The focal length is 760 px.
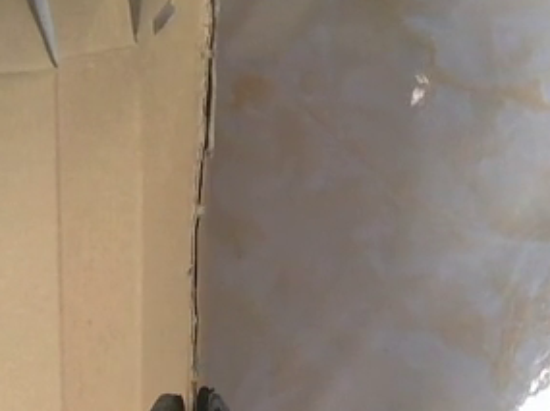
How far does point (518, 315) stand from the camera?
0.814ft

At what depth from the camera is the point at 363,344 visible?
10.33 inches

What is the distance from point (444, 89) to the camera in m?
0.250

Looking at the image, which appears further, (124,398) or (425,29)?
(124,398)

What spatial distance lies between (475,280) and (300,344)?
6.4 cm

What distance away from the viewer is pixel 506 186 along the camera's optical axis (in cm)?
24.7

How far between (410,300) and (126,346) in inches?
4.21

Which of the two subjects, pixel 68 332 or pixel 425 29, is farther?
pixel 68 332

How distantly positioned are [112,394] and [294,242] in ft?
0.308

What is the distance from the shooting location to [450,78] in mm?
249

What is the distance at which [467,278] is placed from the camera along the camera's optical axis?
0.826ft

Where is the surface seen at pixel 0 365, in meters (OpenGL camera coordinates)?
(-0.112, -0.065, -0.297)

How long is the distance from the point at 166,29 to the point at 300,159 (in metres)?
0.064

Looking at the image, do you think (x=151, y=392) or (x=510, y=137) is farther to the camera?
(x=151, y=392)

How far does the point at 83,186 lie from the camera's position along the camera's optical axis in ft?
0.925

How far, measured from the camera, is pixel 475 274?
0.823ft

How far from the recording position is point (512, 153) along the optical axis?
0.246 metres

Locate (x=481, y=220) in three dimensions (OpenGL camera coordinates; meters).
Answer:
(0.066, -0.006, -0.249)

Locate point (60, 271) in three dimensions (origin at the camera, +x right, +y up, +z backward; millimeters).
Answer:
(-83, -25, -286)

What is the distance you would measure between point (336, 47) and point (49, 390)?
0.170 metres

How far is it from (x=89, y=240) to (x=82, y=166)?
0.090 ft
